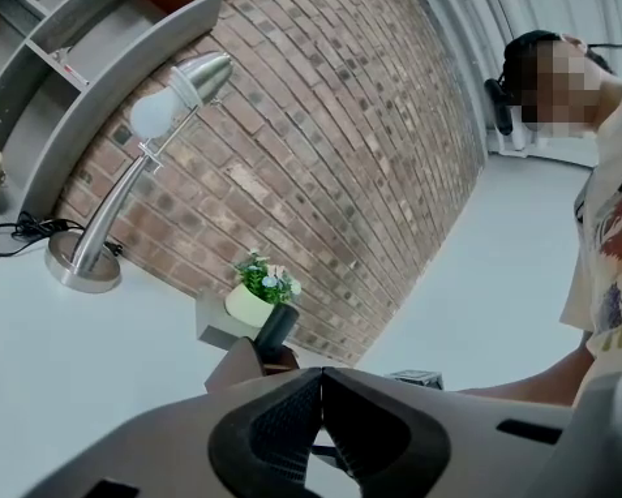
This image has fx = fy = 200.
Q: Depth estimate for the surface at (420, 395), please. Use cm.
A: 6.0 cm
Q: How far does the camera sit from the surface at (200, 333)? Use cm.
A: 36.3 cm
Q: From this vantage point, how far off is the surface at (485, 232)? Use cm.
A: 98.9 cm
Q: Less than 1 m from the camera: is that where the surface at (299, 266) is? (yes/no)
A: yes
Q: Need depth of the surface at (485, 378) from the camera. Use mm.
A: 587 mm
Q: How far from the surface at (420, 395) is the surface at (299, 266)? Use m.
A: 0.602 m
